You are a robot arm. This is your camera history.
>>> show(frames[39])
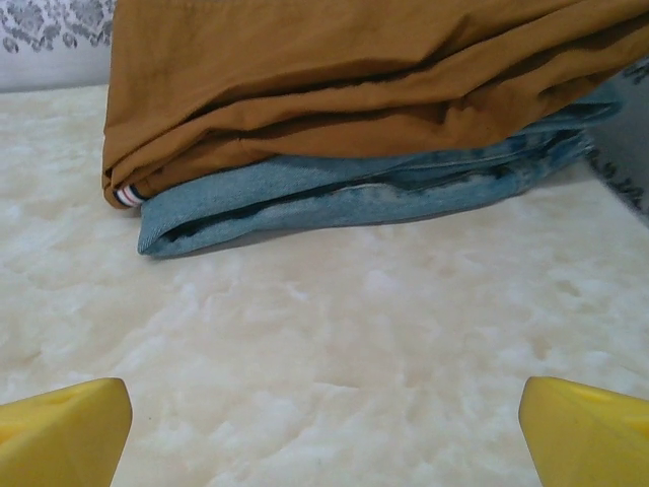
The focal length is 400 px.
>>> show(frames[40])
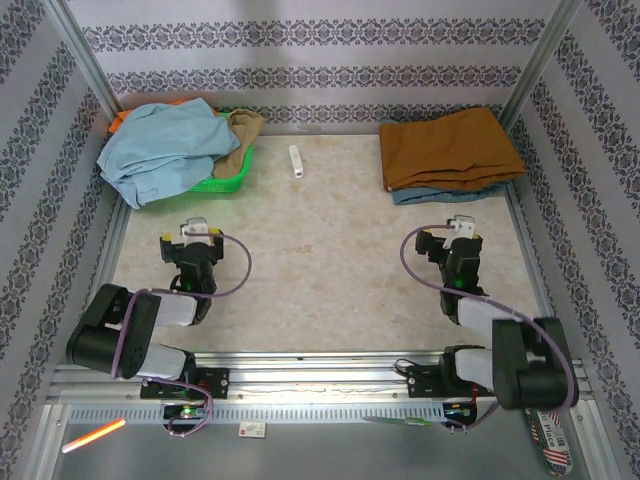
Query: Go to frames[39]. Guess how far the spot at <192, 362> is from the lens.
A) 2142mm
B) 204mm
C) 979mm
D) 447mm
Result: B) 204mm
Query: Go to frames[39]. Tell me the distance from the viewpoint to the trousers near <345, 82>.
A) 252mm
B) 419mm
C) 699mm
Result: A) 252mm
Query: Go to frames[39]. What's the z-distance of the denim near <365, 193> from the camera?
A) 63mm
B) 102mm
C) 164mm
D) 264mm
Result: D) 264mm
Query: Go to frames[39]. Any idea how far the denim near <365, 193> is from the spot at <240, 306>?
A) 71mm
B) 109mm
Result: B) 109mm
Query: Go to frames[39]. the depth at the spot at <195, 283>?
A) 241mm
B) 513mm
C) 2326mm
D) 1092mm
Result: A) 241mm
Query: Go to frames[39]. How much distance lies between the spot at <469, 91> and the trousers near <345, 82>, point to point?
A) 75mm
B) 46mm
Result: A) 75mm
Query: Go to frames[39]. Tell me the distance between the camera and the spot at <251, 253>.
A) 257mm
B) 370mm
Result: A) 257mm
